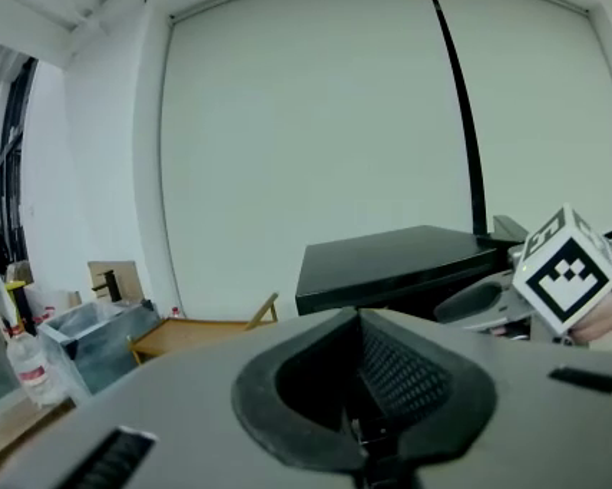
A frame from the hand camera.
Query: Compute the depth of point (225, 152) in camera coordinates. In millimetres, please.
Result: 1104
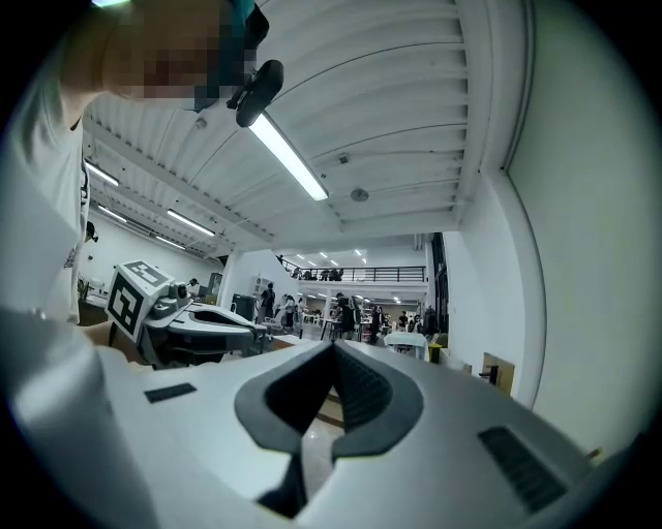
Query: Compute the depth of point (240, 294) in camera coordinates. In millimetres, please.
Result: 4506
